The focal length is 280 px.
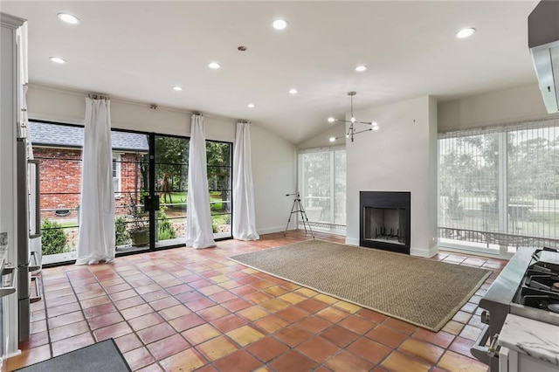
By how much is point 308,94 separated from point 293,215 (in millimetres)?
3918

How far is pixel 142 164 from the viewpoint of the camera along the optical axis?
5324 mm

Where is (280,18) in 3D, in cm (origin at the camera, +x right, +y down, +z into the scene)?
(1, -152, 253)

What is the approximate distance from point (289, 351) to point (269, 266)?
2.16m

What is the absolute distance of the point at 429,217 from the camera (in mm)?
4898

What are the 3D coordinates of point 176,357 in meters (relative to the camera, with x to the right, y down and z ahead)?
(-0.78, 1.30, 2.11)

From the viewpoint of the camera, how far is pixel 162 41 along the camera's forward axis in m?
2.92

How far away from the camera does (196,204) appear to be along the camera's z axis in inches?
223

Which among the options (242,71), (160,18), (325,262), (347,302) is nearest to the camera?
(160,18)

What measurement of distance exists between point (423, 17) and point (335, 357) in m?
3.00

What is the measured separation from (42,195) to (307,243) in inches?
188

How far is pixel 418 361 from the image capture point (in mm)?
2029

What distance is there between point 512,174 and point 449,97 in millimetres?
1638

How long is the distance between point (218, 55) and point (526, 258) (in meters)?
3.33

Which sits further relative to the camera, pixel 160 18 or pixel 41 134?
pixel 41 134

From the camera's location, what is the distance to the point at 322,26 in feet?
8.73

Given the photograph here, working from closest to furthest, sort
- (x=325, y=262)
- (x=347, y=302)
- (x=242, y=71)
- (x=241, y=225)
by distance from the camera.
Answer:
(x=347, y=302) < (x=242, y=71) < (x=325, y=262) < (x=241, y=225)

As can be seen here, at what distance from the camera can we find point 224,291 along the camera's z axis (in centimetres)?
338

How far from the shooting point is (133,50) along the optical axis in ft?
10.2

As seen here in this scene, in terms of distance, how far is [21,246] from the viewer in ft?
7.86

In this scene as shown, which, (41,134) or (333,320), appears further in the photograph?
(41,134)

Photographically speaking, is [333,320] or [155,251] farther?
[155,251]

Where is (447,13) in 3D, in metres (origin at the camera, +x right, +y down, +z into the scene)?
(1.49, -1.53, 2.47)
